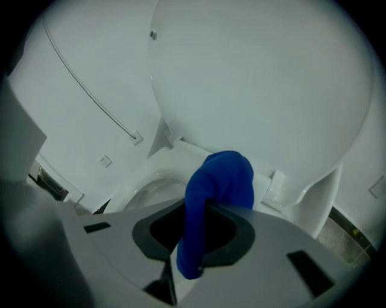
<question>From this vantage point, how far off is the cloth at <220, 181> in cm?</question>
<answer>10.1 centimetres</answer>
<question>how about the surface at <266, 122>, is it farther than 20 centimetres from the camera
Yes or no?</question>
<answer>No</answer>
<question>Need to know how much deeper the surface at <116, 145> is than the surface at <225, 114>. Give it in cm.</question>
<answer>46.5 centimetres</answer>
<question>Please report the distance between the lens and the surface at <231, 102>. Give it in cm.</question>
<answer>10.7 centimetres</answer>
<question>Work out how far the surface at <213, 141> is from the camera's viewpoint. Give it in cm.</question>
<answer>17.2 centimetres</answer>
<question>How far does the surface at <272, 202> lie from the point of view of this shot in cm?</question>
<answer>8.9 centimetres</answer>
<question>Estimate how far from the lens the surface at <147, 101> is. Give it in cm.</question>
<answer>57.6 centimetres</answer>
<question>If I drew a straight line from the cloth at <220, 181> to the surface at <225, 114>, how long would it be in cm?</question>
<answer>9.5 centimetres</answer>
